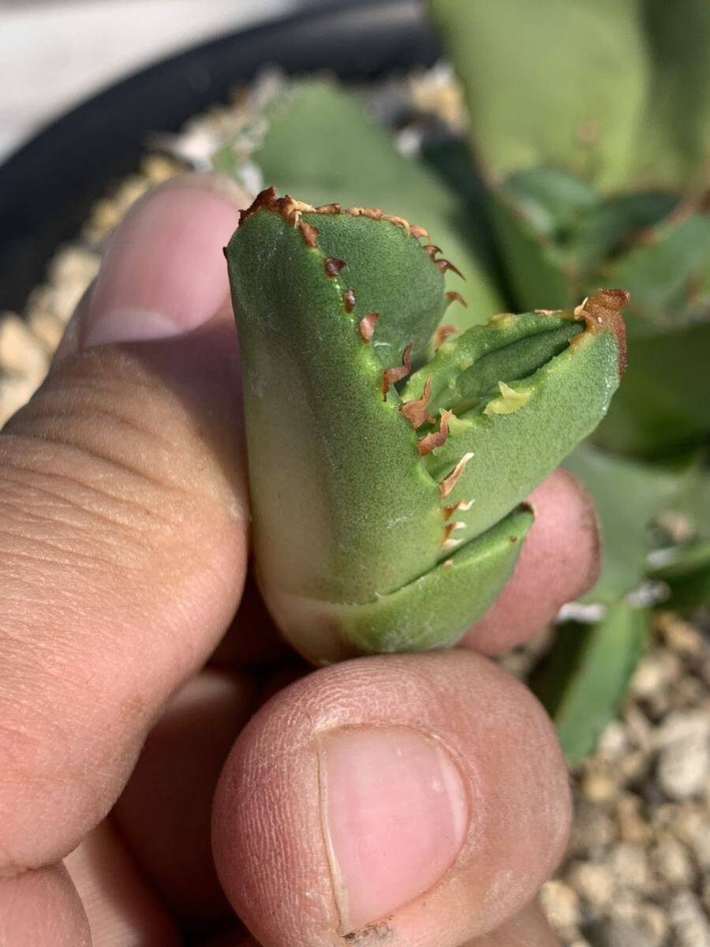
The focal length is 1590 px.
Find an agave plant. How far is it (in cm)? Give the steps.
Pixel: (394, 426)
Edge pixels: (375, 210), (412, 649)
Span in the image = sqrt((412 - 375)^2 + (649 - 210)^2) = 441 px
Actual span: about 3.0 cm
Depth = focal length * actual span / span in the image = 1590 * 3.0 / 441 = 10.8 cm
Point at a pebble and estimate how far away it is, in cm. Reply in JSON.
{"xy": [591, 829], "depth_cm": 16.9}
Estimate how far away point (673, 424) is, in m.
0.171
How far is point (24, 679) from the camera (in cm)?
11.0
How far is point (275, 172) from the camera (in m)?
0.183
